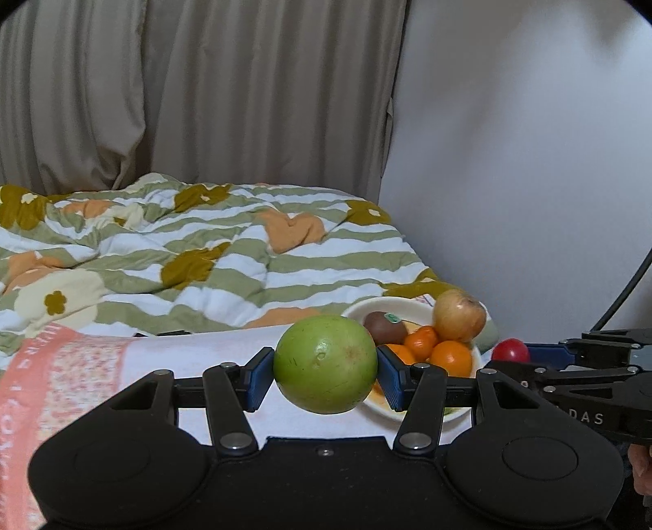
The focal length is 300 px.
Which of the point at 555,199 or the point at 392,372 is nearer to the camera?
the point at 392,372

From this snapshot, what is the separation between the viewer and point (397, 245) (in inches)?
37.92

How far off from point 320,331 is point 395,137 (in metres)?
1.323

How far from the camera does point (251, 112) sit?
3.731 feet

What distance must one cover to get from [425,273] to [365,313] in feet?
1.534

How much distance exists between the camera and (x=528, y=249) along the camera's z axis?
70.1 cm

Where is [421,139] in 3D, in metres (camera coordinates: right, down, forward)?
(0.379, -0.575, 1.064)

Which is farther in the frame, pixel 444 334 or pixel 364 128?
pixel 364 128

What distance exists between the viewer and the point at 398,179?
125.8 centimetres

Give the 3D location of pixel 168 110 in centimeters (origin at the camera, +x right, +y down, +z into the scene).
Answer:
(-65.4, -72.1, 98.7)

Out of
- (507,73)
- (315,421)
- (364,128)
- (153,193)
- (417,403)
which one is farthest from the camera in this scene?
(364,128)

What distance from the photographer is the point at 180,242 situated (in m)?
0.814

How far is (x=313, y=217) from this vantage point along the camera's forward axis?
3.247 ft

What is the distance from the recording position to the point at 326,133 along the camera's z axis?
4.355 ft

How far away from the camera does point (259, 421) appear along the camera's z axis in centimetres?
28.5

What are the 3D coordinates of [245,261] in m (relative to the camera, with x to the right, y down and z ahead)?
(-0.199, -0.057, 0.736)

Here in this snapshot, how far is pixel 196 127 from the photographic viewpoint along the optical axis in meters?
1.121

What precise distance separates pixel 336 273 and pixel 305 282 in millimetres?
95

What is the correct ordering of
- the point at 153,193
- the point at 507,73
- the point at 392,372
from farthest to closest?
1. the point at 153,193
2. the point at 507,73
3. the point at 392,372

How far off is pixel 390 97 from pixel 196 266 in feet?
3.619

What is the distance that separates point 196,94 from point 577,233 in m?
1.427

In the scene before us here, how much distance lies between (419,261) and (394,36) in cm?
102.6
